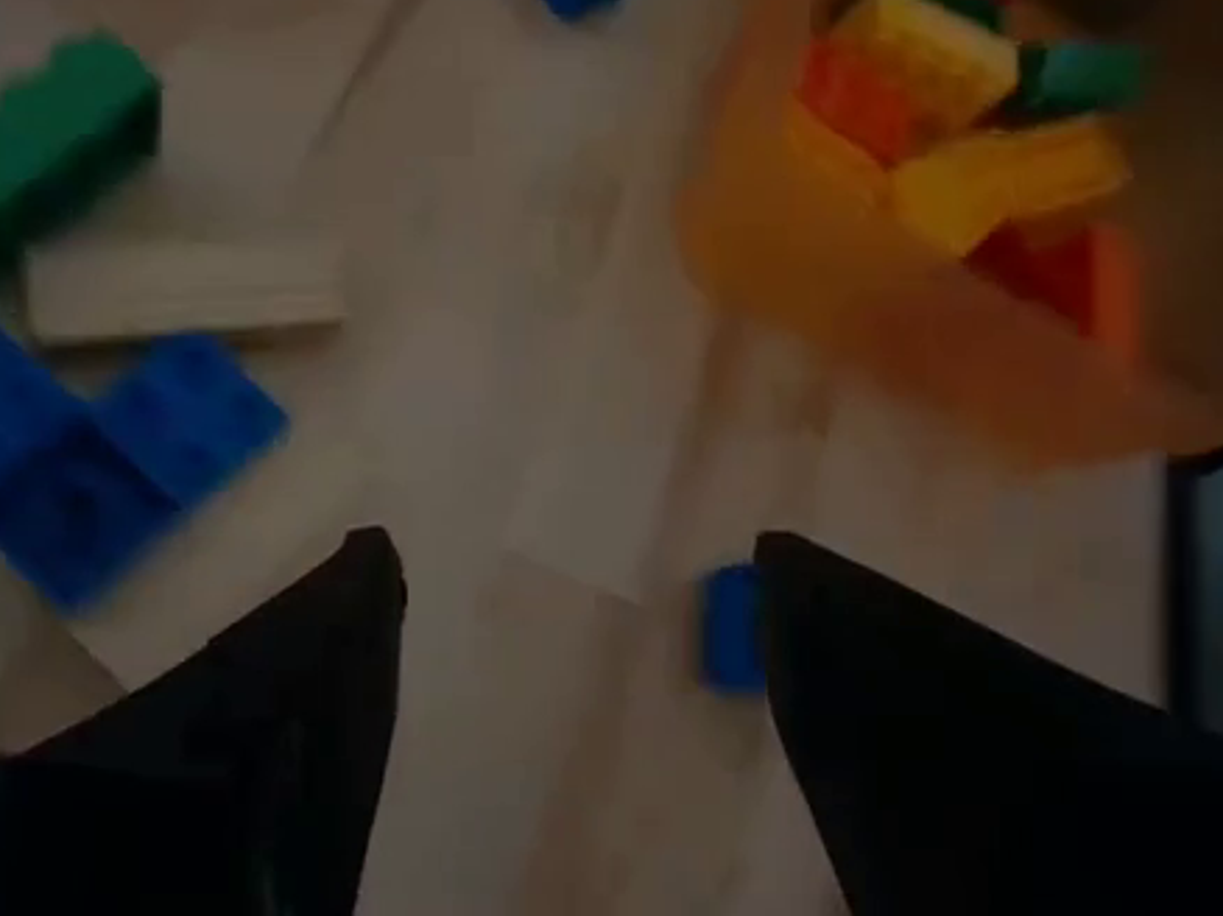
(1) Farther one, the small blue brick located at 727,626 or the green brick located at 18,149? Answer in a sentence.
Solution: In terms of distance to the camera, between the small blue brick located at 727,626 and the green brick located at 18,149 the larger belongs to the small blue brick.
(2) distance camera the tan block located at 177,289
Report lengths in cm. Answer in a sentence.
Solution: Along the camera's viewing axis, the tan block located at 177,289 is 21.7 centimetres out.
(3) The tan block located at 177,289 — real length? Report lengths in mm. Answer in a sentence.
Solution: The longest measurement of the tan block located at 177,289 is around 71 millimetres.
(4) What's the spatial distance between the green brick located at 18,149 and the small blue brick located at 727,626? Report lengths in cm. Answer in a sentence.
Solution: The actual distance between the green brick located at 18,149 and the small blue brick located at 727,626 is close to 20.9 centimetres.
